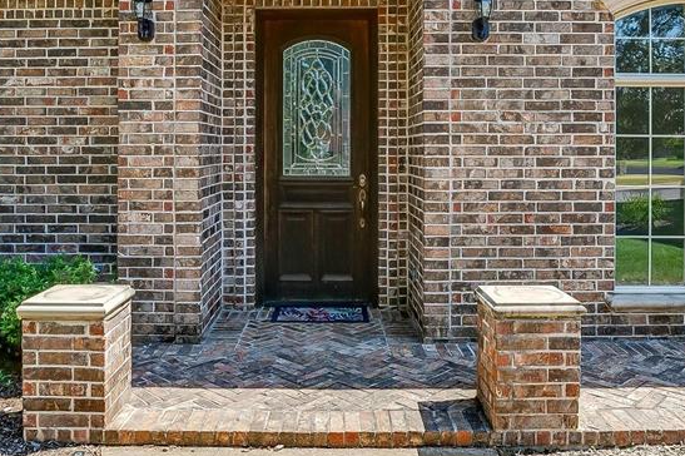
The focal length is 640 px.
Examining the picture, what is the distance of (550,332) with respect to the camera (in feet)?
11.4

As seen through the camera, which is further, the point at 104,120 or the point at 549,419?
the point at 104,120

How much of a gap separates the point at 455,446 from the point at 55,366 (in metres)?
2.19

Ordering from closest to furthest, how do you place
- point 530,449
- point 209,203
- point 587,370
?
point 530,449
point 587,370
point 209,203

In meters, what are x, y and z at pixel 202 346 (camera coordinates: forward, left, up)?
(5.14, 1.09, -0.90)

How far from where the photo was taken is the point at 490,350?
12.0ft

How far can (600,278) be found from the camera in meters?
5.13

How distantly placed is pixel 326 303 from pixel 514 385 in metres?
3.01

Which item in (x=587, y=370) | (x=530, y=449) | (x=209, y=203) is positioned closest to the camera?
(x=530, y=449)

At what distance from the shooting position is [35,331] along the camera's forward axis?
141 inches

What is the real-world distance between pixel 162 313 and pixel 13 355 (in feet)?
3.46

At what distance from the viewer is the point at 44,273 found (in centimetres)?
492

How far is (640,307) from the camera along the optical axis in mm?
5138

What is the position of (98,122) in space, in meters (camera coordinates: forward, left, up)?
(5.88, 2.25, 0.99)

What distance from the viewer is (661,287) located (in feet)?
17.4

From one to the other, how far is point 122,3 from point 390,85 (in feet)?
8.04

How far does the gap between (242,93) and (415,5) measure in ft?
5.91

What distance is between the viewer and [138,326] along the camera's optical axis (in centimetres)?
523

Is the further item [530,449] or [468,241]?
[468,241]

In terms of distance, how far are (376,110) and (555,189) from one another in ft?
6.14

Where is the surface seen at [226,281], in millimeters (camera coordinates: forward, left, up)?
(6182, 1100, -485)

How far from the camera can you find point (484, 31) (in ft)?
15.8

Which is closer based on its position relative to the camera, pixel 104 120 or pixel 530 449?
pixel 530 449
